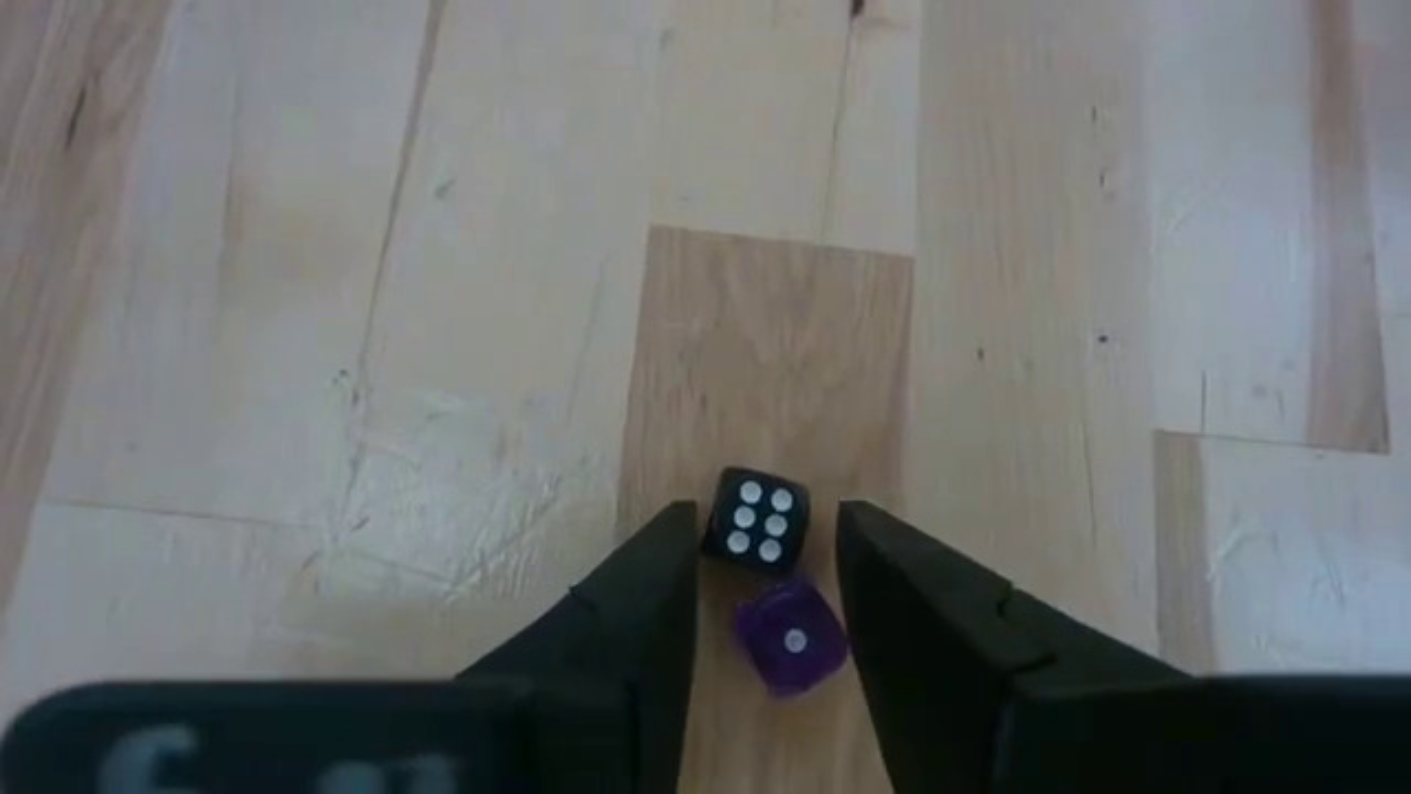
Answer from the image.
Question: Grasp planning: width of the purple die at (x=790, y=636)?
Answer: Side to side, the width of the purple die at (x=790, y=636) is about 13 mm.

